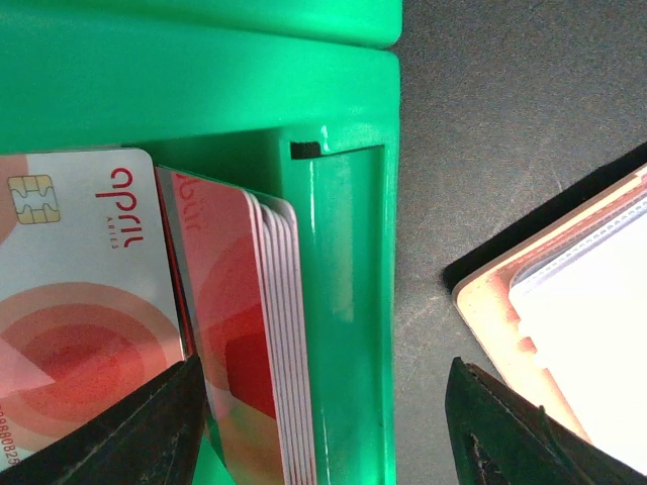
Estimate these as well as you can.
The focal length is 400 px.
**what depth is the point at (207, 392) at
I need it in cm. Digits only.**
10.3

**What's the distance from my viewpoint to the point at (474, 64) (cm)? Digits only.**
9.7

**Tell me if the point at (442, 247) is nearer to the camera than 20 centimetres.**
yes

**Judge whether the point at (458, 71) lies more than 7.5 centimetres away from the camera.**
yes

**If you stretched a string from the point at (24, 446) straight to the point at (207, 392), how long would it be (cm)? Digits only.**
5.5

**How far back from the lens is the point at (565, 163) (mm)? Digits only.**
107

